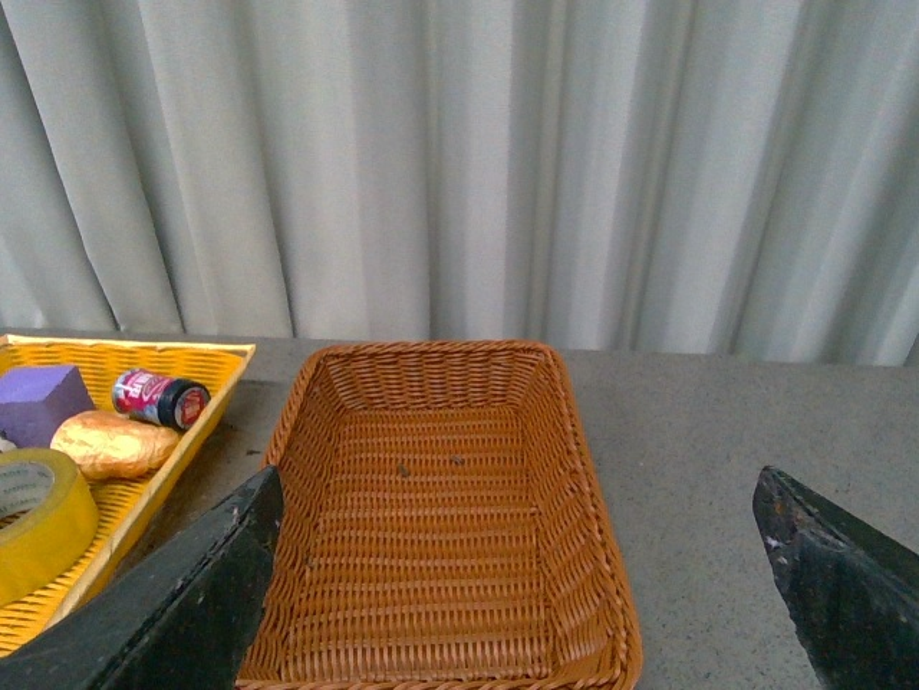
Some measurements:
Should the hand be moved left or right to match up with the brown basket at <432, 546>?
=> left
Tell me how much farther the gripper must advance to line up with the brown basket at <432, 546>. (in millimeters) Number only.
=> 211
